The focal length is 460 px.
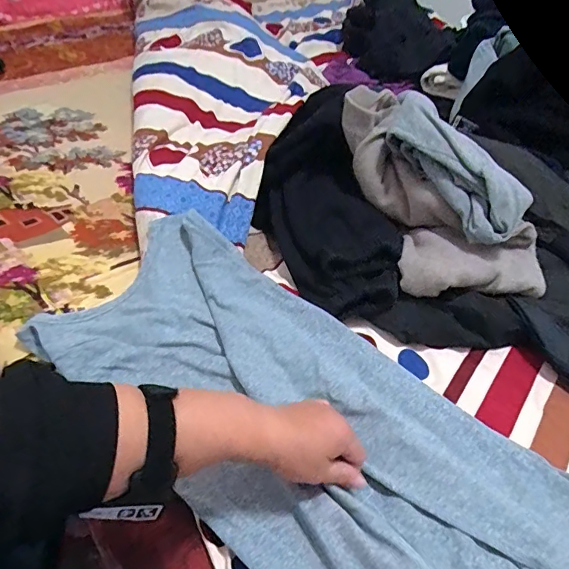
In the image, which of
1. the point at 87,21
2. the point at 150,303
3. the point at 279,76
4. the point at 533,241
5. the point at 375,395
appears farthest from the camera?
the point at 87,21

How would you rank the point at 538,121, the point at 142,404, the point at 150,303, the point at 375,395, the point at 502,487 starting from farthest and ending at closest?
the point at 538,121 → the point at 150,303 → the point at 375,395 → the point at 502,487 → the point at 142,404

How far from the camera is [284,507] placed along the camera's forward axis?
1.358 feet

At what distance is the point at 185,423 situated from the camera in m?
0.339

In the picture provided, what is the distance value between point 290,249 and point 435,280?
214 millimetres

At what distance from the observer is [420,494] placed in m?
0.429

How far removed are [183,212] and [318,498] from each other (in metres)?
0.456

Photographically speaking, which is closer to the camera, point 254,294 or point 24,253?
point 254,294

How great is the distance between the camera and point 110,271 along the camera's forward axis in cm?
67.5

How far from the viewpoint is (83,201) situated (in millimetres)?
826

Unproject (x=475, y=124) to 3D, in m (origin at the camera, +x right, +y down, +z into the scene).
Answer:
(0.406, -0.339, 0.978)

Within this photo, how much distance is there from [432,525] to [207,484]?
0.681ft

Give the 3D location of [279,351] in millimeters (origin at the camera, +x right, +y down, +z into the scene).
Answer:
(-6, 76, 529)

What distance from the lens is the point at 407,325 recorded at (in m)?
0.582

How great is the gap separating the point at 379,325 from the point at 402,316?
32mm

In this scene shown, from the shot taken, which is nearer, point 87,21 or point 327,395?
point 327,395

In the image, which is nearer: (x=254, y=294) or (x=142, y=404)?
(x=142, y=404)

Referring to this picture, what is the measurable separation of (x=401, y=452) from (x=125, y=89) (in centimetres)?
121.4

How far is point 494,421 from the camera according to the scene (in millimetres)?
502

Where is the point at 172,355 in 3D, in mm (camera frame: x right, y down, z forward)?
(-128, 82, 527)

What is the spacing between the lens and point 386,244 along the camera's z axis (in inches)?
23.33

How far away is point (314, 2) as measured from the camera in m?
1.996

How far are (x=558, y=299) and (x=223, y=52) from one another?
0.990 metres
